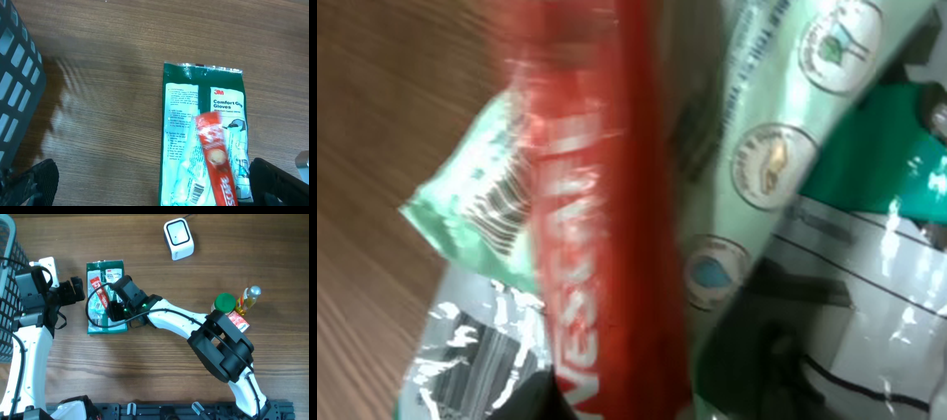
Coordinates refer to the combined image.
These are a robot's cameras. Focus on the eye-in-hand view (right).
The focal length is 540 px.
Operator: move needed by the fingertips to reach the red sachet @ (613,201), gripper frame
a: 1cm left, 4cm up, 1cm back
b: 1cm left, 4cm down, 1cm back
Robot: a: 1cm left, 4cm up, 1cm back
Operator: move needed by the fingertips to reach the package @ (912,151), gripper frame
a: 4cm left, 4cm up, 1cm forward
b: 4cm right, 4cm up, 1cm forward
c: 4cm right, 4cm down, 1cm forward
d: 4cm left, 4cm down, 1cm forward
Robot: b: 4cm right, 4cm up, 1cm forward
